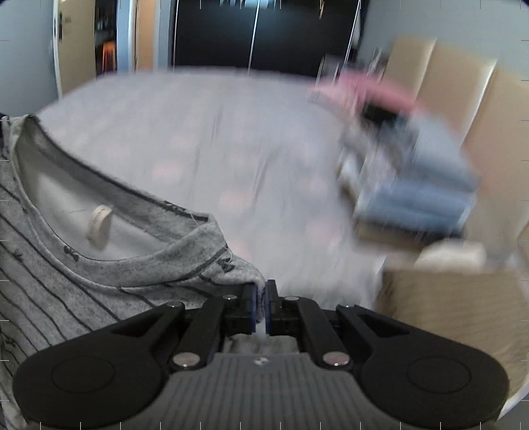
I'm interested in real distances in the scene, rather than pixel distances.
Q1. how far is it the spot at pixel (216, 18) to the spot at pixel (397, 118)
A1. Approximately 1876 millimetres

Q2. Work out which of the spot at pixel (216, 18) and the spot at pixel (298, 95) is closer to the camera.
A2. The spot at pixel (298, 95)

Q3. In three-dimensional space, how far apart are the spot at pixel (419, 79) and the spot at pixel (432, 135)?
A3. Approximately 970 millimetres

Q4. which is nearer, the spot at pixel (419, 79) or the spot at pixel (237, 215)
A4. The spot at pixel (237, 215)

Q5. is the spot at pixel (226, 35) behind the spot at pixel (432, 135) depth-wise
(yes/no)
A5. Yes

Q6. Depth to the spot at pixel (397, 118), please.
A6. Approximately 415 millimetres

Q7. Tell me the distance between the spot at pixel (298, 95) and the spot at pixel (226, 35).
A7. Approximately 1100 millimetres

